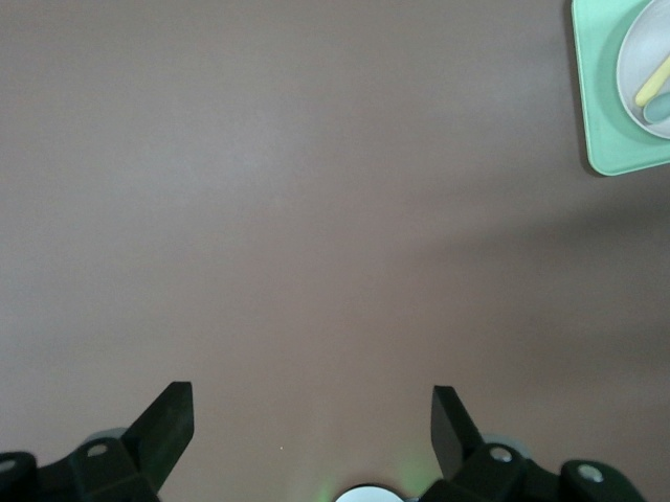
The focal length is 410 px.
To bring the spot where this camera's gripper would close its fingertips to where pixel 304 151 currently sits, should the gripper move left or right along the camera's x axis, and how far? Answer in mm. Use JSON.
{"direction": "left", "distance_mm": 40}

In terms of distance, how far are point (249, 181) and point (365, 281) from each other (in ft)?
0.777

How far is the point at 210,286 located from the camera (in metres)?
0.655

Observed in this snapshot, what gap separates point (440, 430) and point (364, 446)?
2.068 ft

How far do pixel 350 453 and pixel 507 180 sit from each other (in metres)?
0.526

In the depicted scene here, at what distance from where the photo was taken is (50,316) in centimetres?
68.0

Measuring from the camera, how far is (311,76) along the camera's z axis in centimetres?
58.1

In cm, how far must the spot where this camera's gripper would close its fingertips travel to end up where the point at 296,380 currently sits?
54.4

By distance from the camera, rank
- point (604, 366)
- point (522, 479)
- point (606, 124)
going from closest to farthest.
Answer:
point (522, 479) < point (606, 124) < point (604, 366)

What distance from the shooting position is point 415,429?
2.274 feet

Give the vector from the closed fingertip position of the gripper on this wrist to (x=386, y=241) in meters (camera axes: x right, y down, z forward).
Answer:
(0.085, -0.085, 0.462)

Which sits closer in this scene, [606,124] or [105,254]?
[606,124]

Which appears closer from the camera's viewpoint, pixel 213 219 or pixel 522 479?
pixel 522 479

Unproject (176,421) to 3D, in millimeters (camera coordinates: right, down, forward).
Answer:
(-55, 56, 136)

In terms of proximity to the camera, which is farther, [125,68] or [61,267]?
[61,267]

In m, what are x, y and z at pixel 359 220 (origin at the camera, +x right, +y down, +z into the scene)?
(0.033, -0.054, 0.621)

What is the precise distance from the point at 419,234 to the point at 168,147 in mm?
404

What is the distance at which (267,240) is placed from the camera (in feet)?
2.083

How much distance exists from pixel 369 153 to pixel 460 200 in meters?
0.154

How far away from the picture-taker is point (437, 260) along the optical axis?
24.76 inches

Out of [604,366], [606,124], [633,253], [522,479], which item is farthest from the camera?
[604,366]

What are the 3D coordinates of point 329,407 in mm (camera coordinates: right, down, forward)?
(-15, 260, 693)

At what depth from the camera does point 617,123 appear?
57.2cm

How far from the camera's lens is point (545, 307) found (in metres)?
0.636

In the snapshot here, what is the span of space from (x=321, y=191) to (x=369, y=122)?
12.2 cm

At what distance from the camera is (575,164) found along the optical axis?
1.934 feet

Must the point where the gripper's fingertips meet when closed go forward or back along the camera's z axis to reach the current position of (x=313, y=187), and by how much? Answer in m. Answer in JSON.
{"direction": "forward", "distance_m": 0.450}
